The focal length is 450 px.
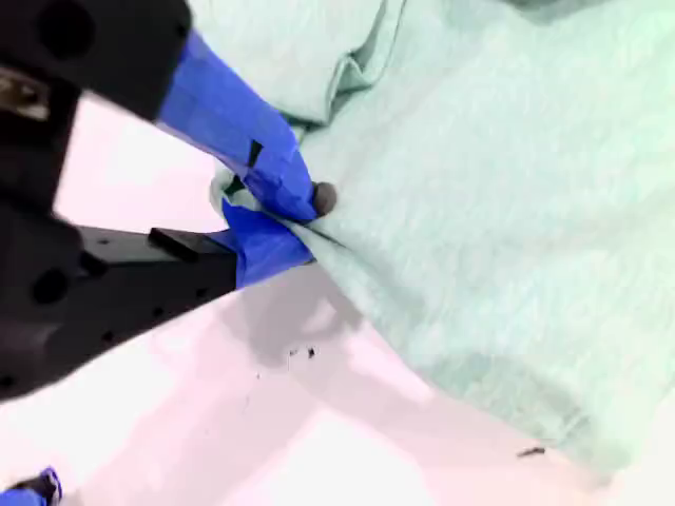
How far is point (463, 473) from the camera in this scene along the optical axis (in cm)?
14.5

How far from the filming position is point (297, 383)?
17.1 centimetres

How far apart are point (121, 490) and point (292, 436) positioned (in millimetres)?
86

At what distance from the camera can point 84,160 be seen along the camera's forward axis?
0.237 meters

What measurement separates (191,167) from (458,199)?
0.427 feet

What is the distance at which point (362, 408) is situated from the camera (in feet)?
0.526

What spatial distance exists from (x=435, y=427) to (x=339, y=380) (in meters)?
0.037

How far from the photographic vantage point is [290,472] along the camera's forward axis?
0.547 ft

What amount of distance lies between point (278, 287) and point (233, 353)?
35mm

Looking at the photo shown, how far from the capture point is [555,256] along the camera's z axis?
13.2cm

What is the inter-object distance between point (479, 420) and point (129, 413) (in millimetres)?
148

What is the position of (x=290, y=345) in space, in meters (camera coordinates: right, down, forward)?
(-0.027, 0.043, 0.175)

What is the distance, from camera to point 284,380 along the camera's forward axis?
0.174 metres

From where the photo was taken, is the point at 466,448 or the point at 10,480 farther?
the point at 10,480

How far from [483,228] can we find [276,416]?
109 mm

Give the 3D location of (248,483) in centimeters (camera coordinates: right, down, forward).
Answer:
(-4.2, 9.8, 17.2)

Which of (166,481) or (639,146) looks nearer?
(639,146)

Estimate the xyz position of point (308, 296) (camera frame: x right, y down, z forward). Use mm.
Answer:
(-20, 23, 176)

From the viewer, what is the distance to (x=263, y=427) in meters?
0.174

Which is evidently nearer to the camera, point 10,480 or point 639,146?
point 639,146

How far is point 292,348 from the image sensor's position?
0.174 meters
